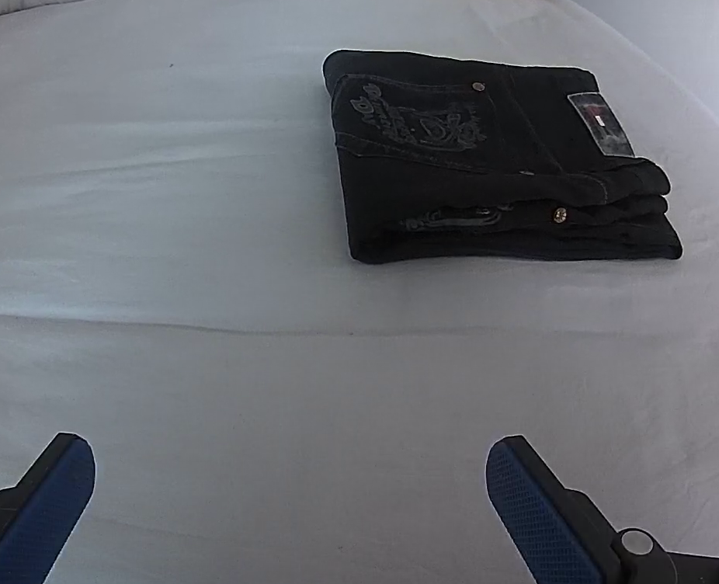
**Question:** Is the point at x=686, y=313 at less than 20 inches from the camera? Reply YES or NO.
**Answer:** YES

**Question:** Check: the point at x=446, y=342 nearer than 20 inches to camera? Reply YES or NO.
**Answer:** YES

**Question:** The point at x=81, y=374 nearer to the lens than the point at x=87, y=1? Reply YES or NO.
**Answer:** YES

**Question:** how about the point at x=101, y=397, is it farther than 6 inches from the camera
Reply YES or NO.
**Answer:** YES

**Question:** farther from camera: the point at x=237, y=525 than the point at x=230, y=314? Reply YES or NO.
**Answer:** NO

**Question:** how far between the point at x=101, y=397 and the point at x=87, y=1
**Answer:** 37.4 inches

